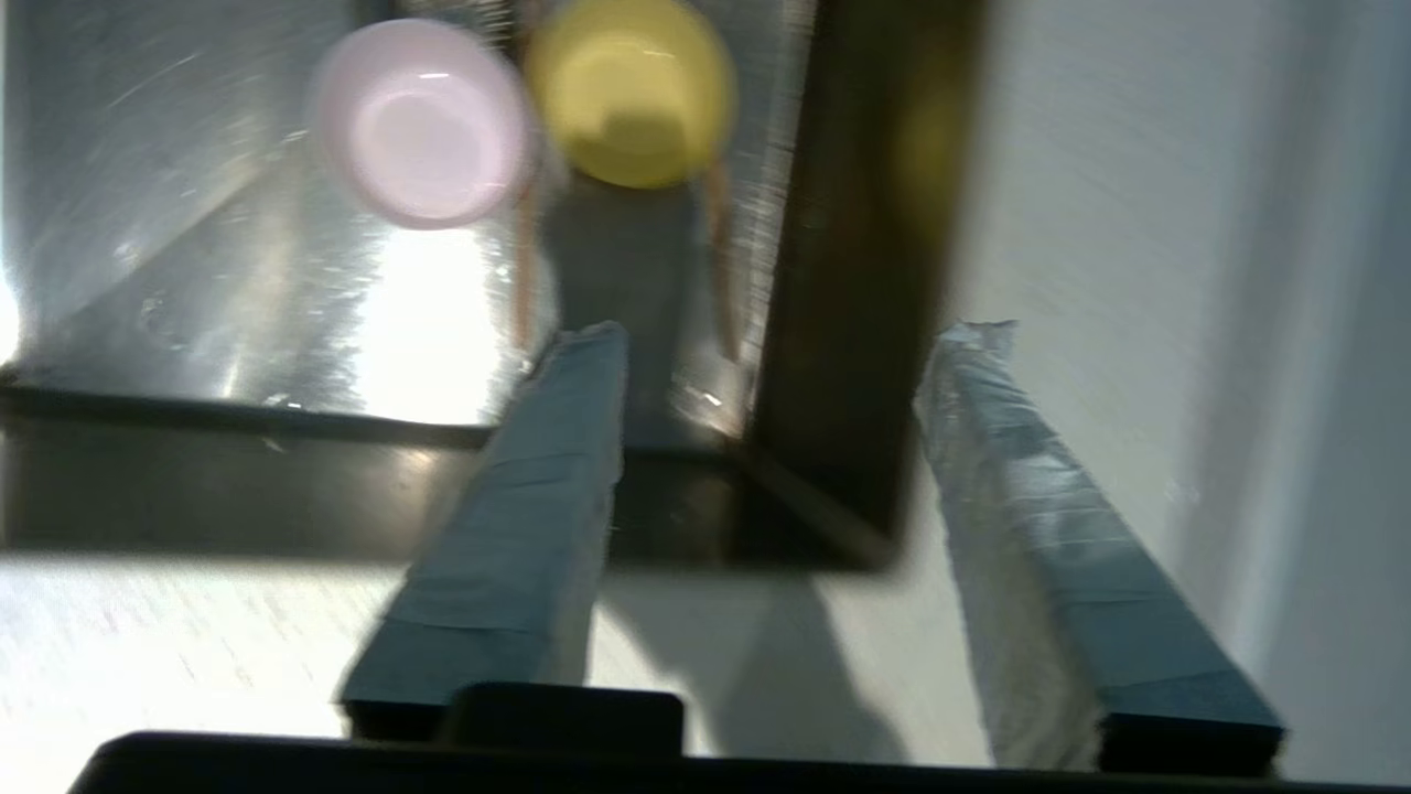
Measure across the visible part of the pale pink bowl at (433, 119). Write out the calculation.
Actual size ≈ 13.1 cm
Edge pixels: (323, 155), (521, 92)
Size in the image = √((521 − 323)² + (155 − 92)²) = 208 px
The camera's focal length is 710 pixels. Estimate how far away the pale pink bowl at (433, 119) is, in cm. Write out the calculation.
Distance = focal length × actual size ÷ size in the image = 710 × 13.1 ÷ 208 = 44.7 cm
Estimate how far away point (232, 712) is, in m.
0.269
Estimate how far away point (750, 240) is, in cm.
51.8
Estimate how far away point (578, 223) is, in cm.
48.9
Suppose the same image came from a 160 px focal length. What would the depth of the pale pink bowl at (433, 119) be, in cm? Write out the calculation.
Distance = focal length × actual size ÷ size in the image = 160 × 13.1 ÷ 208 = 10.1 cm
